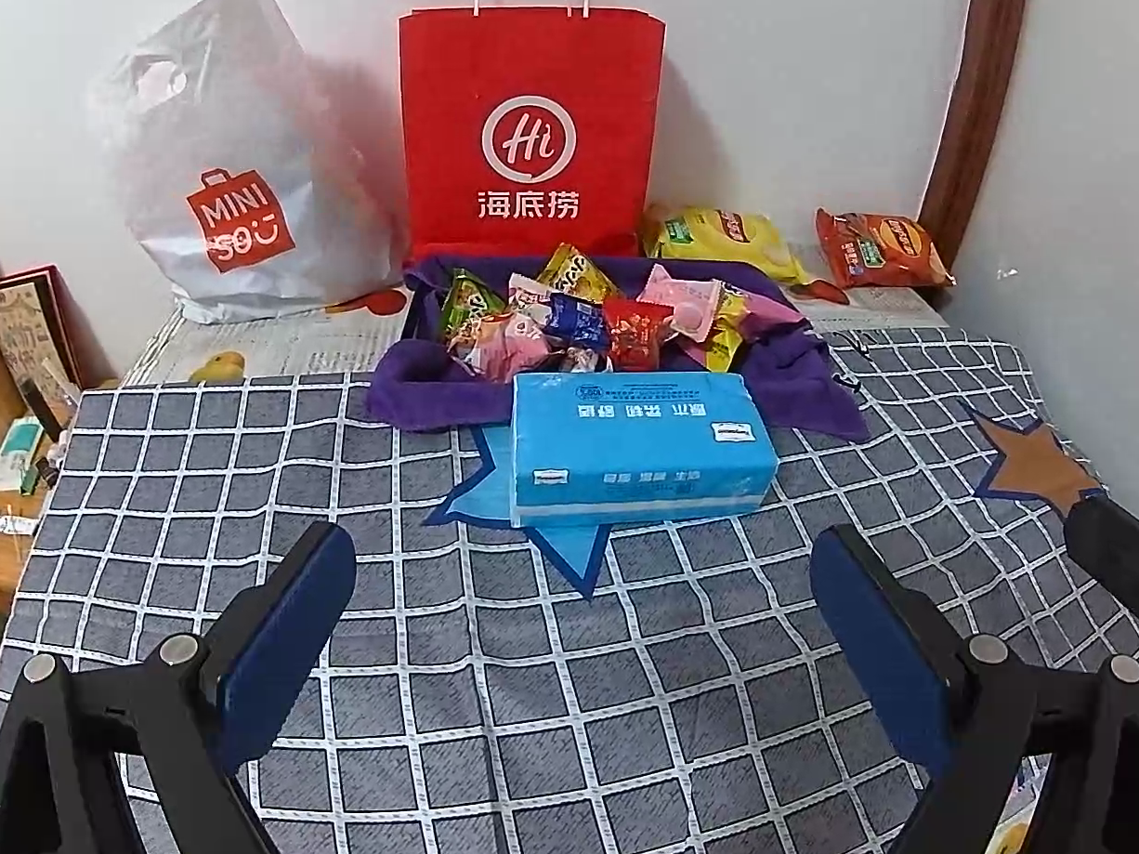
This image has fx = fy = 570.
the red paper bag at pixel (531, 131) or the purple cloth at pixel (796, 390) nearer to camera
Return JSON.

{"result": "purple cloth"}

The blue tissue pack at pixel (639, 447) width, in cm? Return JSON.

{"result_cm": 9.4}

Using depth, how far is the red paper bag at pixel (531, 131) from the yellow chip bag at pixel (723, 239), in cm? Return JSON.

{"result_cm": 24.4}

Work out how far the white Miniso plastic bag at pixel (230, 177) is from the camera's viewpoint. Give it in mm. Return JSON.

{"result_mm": 406}

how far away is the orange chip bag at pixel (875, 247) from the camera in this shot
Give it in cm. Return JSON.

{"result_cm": 64.1}

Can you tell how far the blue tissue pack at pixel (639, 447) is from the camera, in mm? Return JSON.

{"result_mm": 323}

